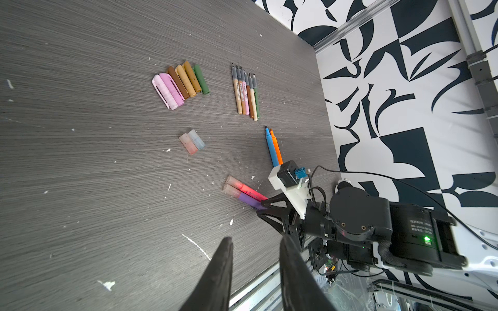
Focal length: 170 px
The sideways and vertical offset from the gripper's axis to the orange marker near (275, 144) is 62 millimetres right and 115 millimetres down.
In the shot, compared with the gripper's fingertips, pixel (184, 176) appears higher.
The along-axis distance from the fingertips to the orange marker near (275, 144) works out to 367 millimetres.
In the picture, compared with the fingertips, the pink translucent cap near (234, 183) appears higher.
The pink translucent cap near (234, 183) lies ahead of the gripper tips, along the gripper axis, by 238 millimetres.
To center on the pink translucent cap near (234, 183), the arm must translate left.
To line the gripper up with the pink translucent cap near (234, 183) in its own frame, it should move 40 millimetres left and 138 millimetres down.
